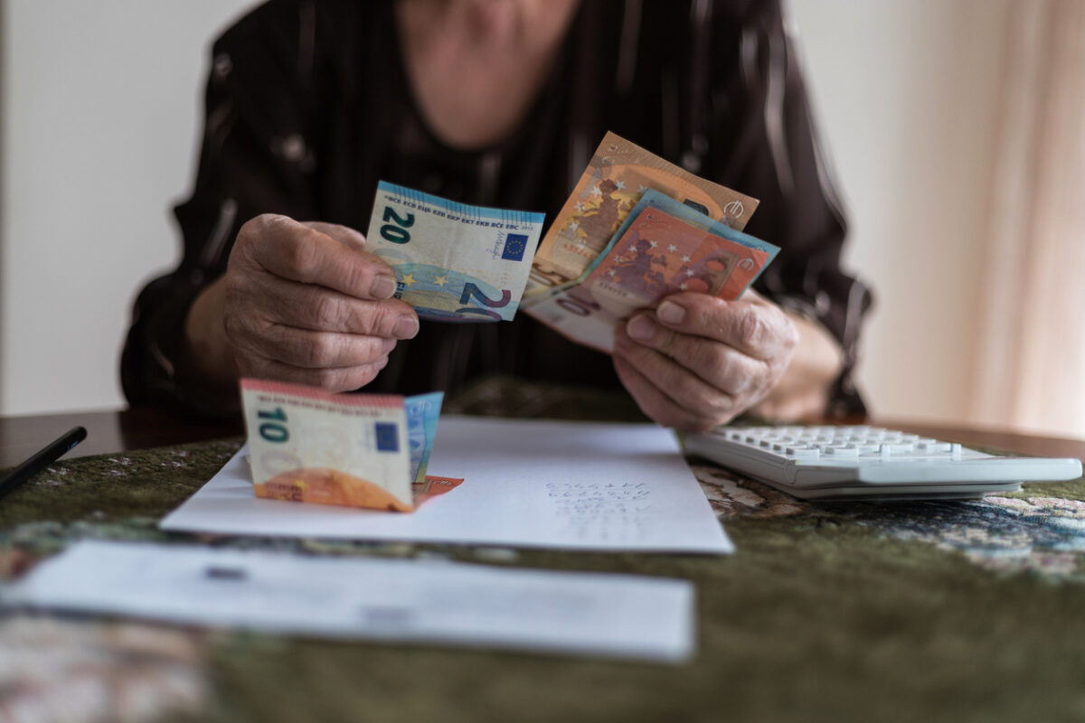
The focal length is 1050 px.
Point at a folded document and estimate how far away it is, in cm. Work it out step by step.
Pixel: (372, 601)
Endpoints: (9, 590), (693, 623)
Span in pixels = √((693 − 9)² + (623 − 590)²) = 685 px
Physical span ≈ 27.0 cm
Depth = focal length × physical span / span in pixels = 1050 × 27.0 / 685 = 41.4 cm
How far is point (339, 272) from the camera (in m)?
0.596
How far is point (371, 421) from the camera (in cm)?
51.2
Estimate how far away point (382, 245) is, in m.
0.601
